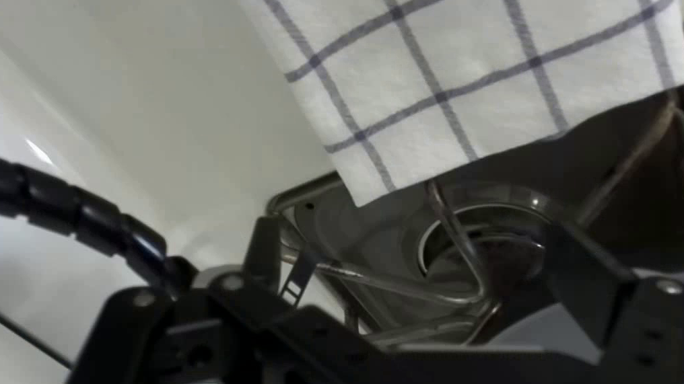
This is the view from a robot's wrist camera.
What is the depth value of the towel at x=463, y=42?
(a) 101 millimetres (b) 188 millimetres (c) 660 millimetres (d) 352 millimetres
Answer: b
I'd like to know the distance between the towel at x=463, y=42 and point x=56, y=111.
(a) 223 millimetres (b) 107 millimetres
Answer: a
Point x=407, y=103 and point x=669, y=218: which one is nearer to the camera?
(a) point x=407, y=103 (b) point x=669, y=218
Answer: a
